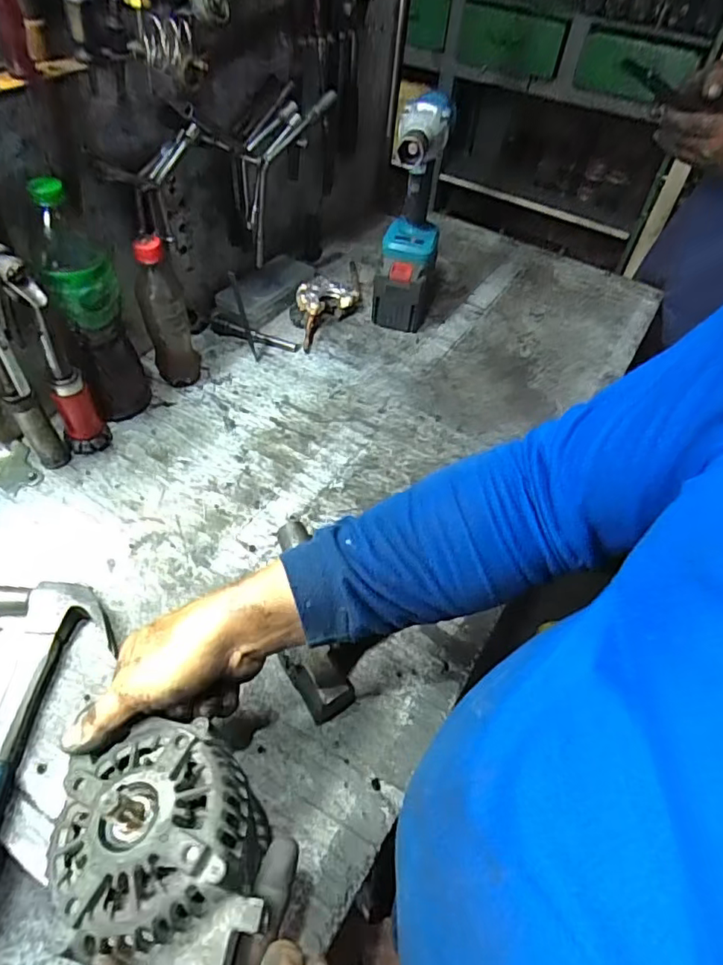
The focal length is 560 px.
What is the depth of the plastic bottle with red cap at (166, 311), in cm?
68.0
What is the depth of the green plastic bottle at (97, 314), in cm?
61.0
